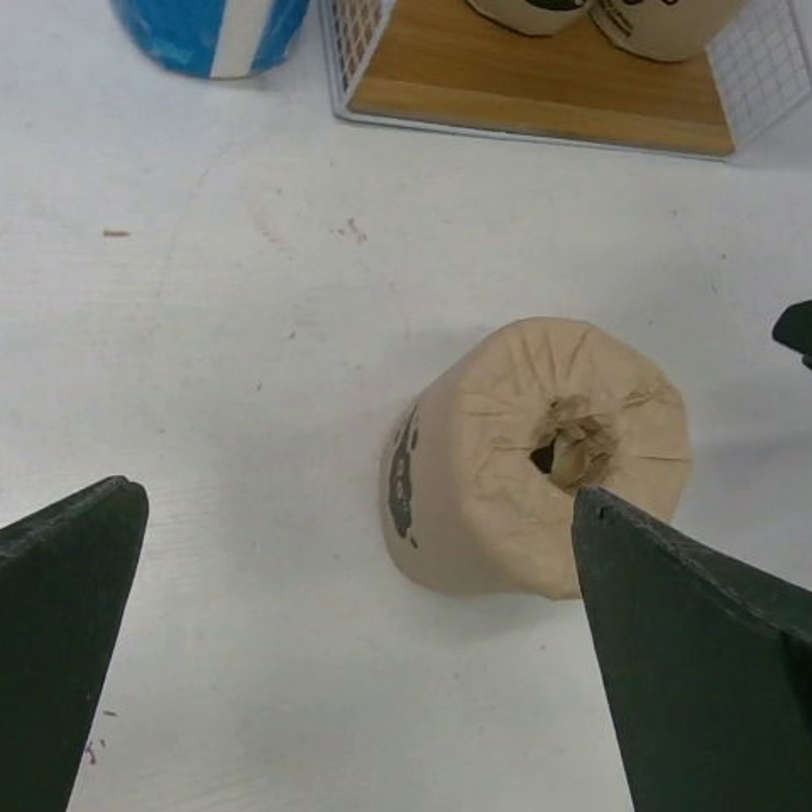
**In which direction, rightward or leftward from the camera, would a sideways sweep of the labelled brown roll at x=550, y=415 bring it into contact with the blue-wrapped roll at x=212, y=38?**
leftward

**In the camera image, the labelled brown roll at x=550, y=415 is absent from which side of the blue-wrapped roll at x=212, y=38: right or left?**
left

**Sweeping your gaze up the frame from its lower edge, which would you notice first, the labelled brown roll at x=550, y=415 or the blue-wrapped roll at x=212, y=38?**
the labelled brown roll

